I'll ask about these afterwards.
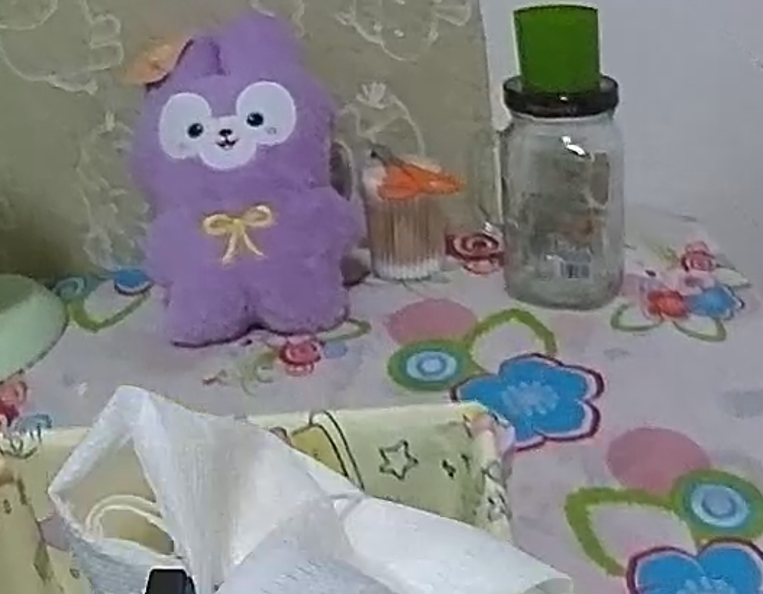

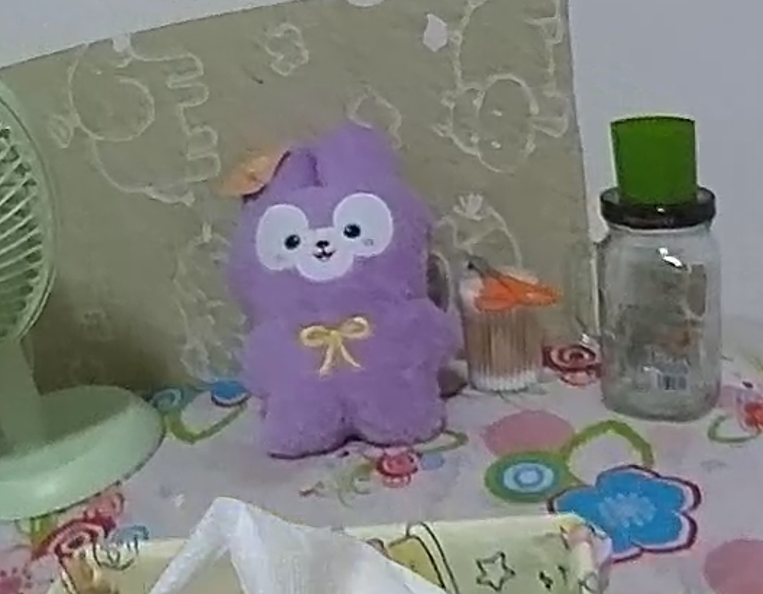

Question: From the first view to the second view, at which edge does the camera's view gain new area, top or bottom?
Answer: top

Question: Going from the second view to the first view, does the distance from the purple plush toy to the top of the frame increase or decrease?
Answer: decrease

